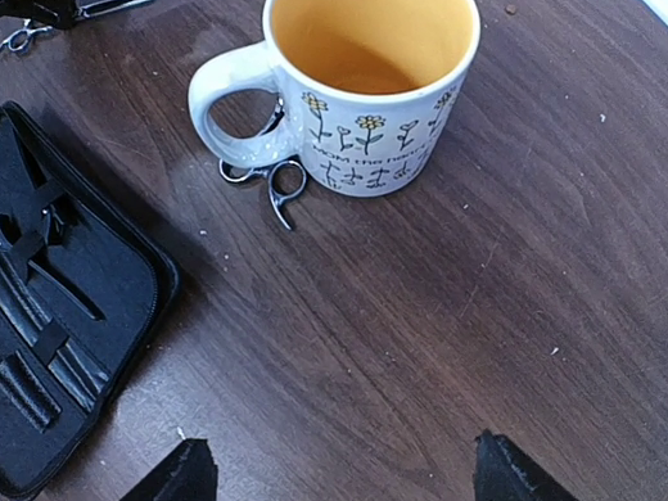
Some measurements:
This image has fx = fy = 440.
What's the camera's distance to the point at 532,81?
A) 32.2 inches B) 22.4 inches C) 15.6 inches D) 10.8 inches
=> D
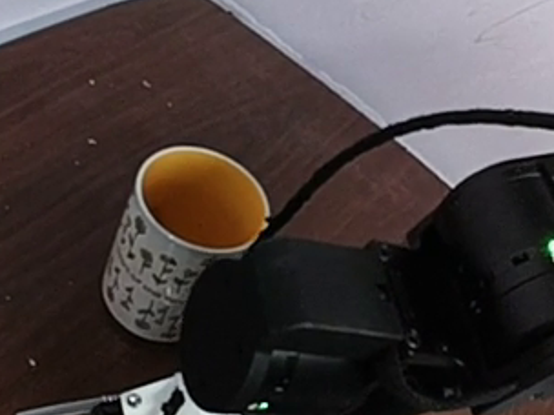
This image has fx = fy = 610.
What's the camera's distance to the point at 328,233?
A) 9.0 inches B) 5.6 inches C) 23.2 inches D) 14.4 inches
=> C
